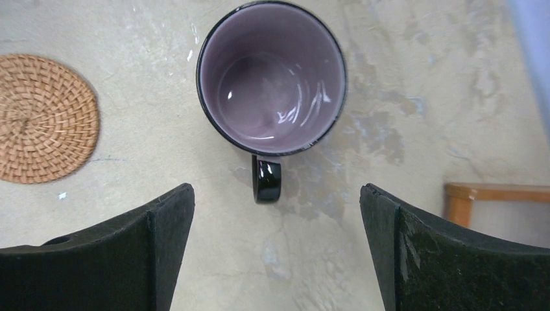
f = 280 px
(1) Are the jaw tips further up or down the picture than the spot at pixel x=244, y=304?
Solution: up
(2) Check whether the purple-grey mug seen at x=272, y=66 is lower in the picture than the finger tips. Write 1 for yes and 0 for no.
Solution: 0
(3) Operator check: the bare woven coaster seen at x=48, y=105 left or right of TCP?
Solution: left
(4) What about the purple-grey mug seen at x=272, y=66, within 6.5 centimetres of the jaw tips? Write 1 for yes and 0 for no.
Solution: 0
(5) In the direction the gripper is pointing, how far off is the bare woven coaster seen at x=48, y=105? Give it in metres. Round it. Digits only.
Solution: 0.09
